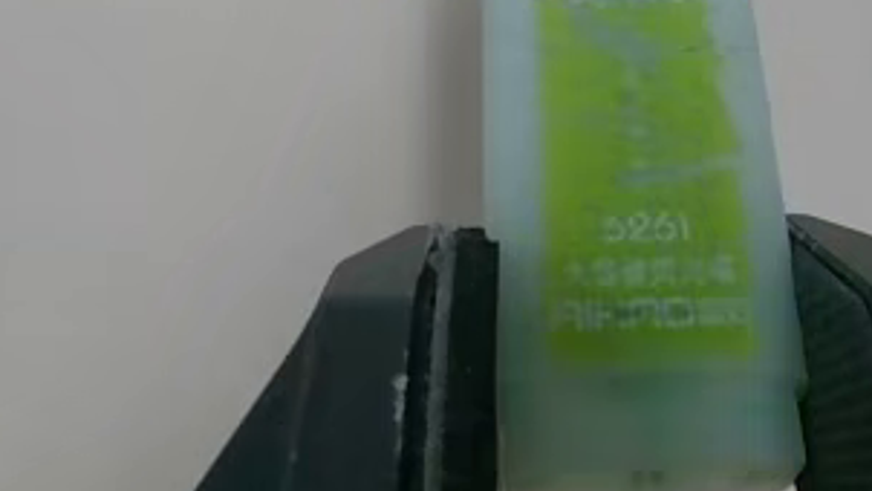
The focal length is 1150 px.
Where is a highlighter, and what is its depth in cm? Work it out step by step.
Position in the image: (628, 36)
Opposite edges: (482, 27), (753, 9)
Apparent span = sqrt((753 - 482)**2 + (27 - 9)**2) = 272 px
Real span ~ 2.4 cm
Distance from the camera = focal length * real span / apparent span = 1150 * 2.4 / 272 = 10.1 cm
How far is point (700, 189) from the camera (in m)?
0.09
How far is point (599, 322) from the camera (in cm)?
8.5
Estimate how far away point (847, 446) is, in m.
0.07
